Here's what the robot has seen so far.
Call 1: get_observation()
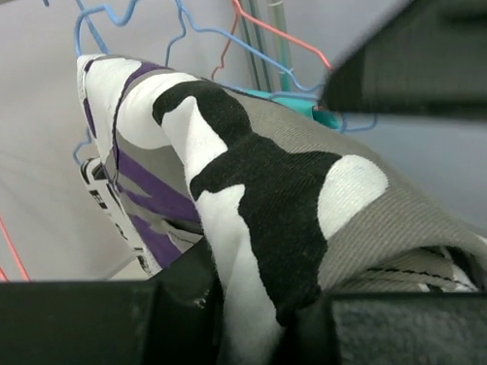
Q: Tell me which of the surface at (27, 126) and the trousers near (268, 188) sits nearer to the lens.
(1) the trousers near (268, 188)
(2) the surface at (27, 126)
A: (1)
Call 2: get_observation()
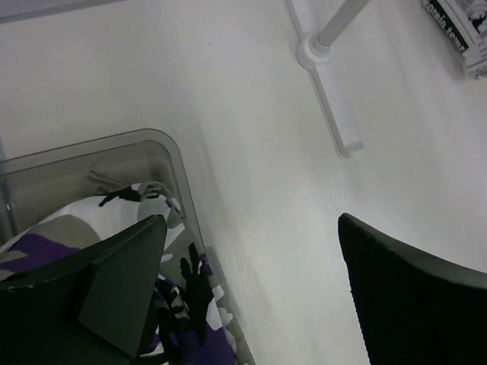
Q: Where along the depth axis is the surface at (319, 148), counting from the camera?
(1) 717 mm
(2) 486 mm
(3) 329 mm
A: (2)
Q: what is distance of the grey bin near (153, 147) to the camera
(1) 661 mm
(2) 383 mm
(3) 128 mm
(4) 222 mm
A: (2)
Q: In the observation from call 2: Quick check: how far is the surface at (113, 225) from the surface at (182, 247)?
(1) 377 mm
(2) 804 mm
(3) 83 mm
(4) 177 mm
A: (3)
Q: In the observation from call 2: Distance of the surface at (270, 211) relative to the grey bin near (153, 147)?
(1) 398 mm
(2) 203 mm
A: (2)
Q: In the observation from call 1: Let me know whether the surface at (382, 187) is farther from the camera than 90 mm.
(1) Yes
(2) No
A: (2)
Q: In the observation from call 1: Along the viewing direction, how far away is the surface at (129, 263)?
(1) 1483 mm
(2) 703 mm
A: (2)
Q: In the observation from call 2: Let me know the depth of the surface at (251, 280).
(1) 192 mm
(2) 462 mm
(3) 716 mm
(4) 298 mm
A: (2)
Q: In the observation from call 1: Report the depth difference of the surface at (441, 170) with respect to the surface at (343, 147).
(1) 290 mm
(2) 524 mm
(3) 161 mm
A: (2)
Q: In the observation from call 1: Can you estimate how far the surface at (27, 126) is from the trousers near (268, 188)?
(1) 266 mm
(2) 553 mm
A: (2)
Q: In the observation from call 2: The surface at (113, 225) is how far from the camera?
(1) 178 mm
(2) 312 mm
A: (2)
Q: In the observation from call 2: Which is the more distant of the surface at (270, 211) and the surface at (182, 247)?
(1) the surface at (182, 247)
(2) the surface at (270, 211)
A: (2)
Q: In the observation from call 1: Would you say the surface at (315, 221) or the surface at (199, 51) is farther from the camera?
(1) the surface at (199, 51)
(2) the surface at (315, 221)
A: (1)
